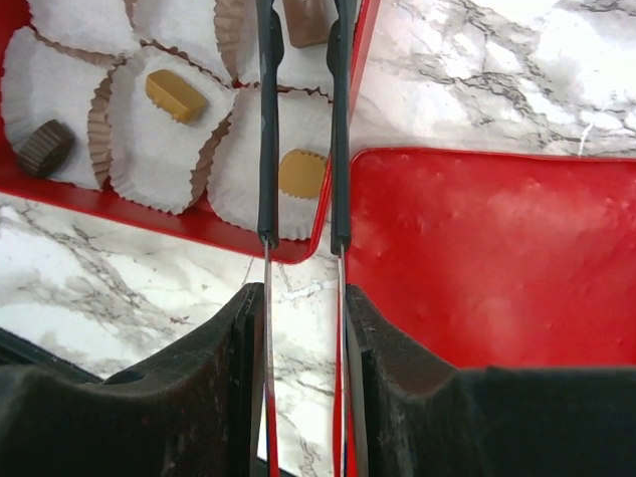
Should an alarm that triggers when the red lid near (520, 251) is right of the gripper in the camera view stay silent?

no

Which way, left or right, is the wrong direction to pan the camera to centre the red lid?

left

